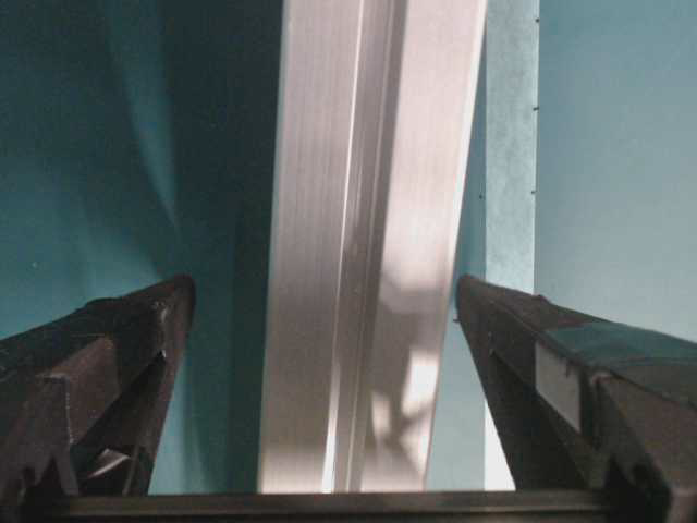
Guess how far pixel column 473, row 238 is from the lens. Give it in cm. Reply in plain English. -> Seen from the camera, pixel column 473, row 238 lies at a depth of 17cm.
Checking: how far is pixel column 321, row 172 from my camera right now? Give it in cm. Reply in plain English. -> The range from the camera to pixel column 321, row 172 is 12cm.
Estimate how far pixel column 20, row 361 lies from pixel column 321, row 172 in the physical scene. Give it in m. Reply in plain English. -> From pixel column 321, row 172 to pixel column 20, row 361 it is 0.05m.
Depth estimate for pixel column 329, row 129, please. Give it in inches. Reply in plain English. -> The z-distance from the camera to pixel column 329, row 129 is 4in.
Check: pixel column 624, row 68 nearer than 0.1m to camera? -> Nope.
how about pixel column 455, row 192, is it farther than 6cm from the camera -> Yep.
